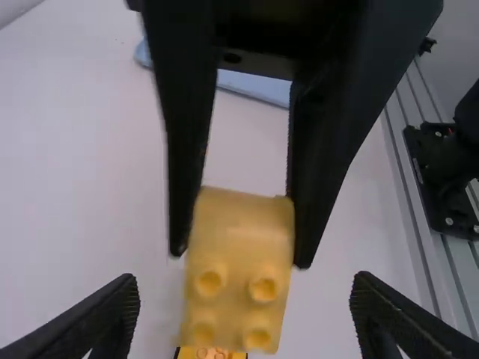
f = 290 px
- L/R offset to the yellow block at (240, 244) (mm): left 2
